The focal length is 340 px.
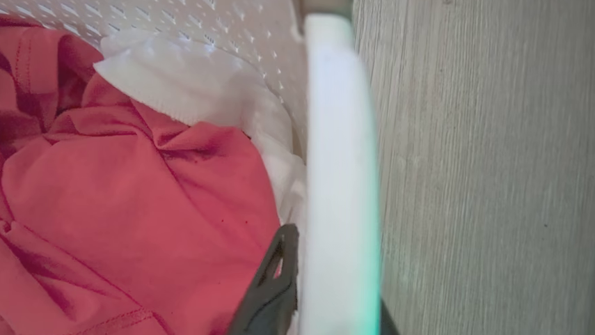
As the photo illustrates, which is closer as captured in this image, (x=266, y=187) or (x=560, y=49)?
(x=266, y=187)

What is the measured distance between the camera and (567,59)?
20.8cm

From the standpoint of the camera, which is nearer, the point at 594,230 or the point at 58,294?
the point at 58,294

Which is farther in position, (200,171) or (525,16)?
(525,16)

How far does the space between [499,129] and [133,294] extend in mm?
228

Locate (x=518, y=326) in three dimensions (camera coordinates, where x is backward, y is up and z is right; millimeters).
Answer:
(-200, -97, 135)

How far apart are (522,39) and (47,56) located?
27.4cm

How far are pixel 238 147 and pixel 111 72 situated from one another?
0.069 meters

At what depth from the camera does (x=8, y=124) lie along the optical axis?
175 millimetres

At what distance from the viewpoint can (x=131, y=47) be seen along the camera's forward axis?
6.63 inches

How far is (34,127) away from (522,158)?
0.279m

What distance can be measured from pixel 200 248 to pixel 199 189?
0.029m

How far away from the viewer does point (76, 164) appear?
0.532 feet

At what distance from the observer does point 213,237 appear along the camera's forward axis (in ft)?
0.518

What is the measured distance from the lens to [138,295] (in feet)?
0.526

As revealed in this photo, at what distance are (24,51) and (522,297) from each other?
1.010 ft

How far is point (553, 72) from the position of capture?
0.209 metres

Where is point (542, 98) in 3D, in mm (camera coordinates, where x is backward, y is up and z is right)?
(-210, 44, 154)

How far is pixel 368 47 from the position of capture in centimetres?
23.6

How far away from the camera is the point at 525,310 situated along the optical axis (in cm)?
20.0

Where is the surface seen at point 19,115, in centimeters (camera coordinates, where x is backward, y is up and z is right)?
(-17.4, 2.6, -13.9)
